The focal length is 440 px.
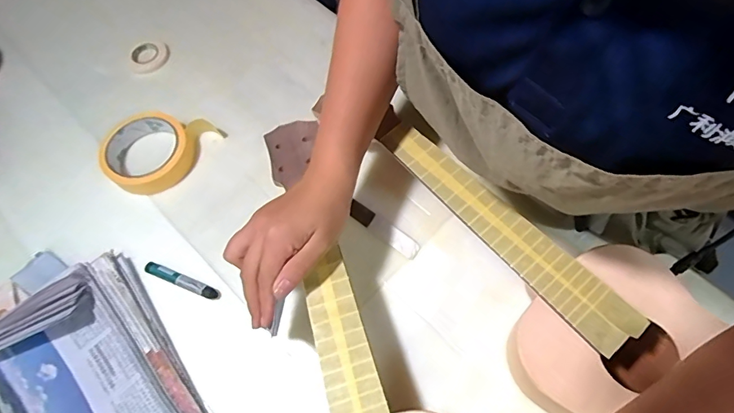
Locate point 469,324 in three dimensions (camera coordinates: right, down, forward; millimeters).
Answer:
(97, 111, 403)

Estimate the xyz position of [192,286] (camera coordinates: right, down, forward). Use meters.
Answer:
(-0.171, 0.079, 0.444)

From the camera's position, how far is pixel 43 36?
63.6 cm

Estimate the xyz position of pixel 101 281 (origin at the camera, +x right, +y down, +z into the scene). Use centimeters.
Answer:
(-26.0, 7.5, 45.1)

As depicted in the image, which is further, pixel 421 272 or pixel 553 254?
pixel 421 272

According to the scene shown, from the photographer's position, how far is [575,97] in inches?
7.35

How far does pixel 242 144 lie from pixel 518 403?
15.84 inches

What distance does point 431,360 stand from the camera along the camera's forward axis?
0.395 m

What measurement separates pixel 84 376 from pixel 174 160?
0.225 metres

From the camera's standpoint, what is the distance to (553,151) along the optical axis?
203 mm

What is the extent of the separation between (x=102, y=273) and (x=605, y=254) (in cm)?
47.6

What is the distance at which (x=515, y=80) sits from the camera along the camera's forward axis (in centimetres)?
20.5

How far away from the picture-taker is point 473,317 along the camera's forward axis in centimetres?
40.5

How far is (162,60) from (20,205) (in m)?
0.234

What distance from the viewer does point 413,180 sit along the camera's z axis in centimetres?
48.0

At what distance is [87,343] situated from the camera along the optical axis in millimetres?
423

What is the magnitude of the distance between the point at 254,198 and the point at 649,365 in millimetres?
434

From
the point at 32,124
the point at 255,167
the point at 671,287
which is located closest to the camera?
the point at 671,287

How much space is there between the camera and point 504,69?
0.205 m

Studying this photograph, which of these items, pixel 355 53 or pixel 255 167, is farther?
pixel 255 167

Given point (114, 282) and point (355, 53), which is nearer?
point (355, 53)

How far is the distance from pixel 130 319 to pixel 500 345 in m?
0.351

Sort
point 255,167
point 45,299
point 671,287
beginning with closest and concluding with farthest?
point 671,287 → point 45,299 → point 255,167
